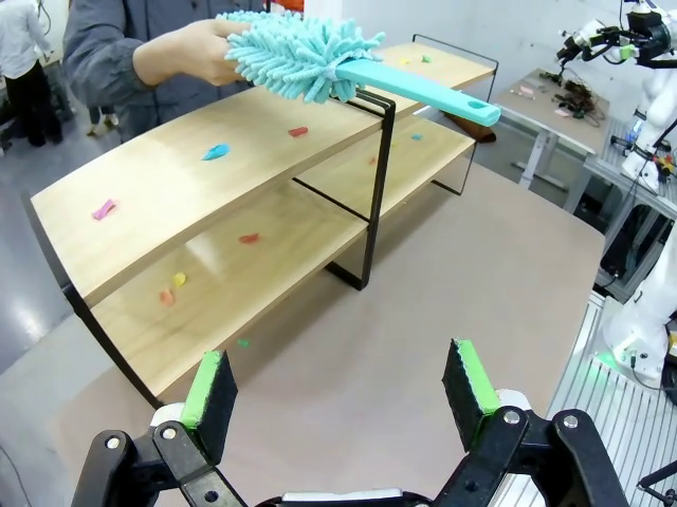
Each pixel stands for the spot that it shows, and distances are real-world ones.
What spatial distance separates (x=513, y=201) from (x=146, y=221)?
2.953 ft

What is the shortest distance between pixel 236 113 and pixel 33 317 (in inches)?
72.09

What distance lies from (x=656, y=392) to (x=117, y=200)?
114.4 centimetres

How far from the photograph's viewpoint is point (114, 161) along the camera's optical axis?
0.37 meters

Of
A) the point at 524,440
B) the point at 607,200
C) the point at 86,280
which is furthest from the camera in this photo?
the point at 607,200

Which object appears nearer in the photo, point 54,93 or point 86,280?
point 86,280

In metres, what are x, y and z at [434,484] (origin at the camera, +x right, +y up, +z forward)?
(0.133, -0.318, 0.469)

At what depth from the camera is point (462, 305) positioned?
696mm

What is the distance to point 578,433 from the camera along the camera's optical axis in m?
0.08

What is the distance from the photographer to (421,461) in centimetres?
49.4

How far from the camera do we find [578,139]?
149.3 cm

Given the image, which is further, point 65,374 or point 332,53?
point 65,374

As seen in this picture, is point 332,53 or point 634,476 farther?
point 634,476

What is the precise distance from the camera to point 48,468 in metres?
1.02

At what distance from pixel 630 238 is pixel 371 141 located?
85.99 inches

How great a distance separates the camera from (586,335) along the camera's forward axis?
0.83 m

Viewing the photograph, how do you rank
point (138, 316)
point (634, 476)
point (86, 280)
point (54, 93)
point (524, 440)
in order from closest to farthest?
point (524, 440), point (86, 280), point (138, 316), point (634, 476), point (54, 93)

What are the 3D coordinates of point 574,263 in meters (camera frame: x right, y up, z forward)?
(0.556, -0.010, 0.796)

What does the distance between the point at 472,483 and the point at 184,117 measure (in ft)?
1.60

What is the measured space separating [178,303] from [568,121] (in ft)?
6.35

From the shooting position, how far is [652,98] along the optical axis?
1674 millimetres

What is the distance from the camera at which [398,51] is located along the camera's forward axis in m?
0.72

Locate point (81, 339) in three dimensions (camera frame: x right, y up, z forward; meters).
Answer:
(-1.171, -0.364, 1.444)
